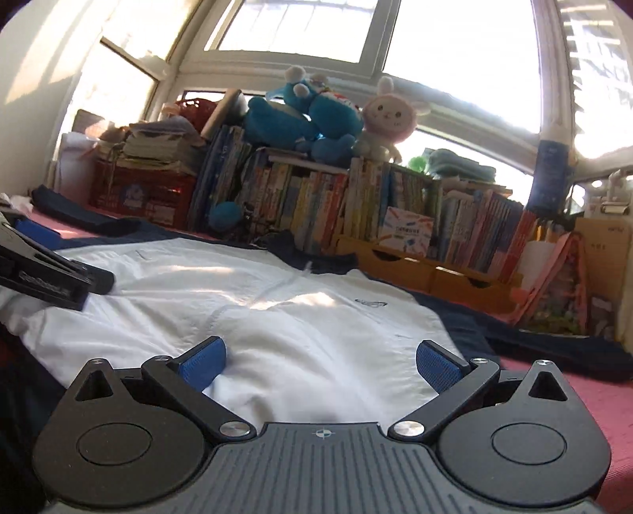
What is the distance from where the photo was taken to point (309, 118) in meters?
0.670

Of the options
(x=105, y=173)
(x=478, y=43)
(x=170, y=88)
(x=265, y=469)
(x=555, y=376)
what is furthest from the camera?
(x=170, y=88)

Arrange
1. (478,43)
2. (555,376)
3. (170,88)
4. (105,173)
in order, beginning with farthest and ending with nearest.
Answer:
(170,88) > (478,43) > (105,173) > (555,376)

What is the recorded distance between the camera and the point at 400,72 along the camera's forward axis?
1548 millimetres

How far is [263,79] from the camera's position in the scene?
1.662 metres

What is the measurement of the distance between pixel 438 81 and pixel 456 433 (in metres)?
2.060

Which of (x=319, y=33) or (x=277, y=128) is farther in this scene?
(x=319, y=33)

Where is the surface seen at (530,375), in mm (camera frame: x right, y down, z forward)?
(64, 32, 71)

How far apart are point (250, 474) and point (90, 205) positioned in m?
0.917

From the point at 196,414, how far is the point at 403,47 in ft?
7.269

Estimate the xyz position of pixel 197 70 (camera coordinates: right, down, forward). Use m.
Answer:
(-0.948, -1.524, 1.701)

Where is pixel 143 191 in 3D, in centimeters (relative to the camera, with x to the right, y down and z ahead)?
(-46.1, -20.8, 64.0)

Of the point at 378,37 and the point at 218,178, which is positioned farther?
the point at 378,37

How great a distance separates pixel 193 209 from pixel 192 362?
645 millimetres

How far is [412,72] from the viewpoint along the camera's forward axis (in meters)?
1.538

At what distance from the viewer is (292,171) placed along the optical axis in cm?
68.1

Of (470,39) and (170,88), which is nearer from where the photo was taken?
(470,39)

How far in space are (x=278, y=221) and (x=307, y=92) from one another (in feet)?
1.088

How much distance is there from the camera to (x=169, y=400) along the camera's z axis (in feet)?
0.222

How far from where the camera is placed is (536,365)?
77mm

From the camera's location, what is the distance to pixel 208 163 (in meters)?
0.646

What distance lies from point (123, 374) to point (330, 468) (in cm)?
7.1

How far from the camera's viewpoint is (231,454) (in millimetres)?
48
